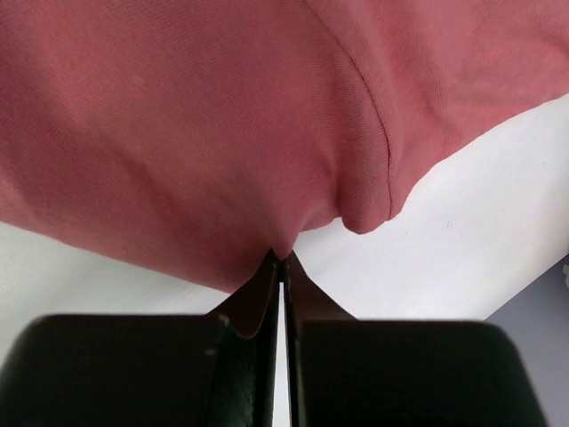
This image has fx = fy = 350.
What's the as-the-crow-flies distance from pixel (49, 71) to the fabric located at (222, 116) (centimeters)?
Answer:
4.5cm
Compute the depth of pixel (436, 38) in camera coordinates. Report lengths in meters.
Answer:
0.116m
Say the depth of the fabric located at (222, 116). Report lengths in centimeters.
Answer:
10.6cm
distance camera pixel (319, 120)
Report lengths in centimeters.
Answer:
11.7cm
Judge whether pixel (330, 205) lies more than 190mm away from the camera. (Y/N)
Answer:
N
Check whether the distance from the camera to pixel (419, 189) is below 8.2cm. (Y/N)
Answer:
N
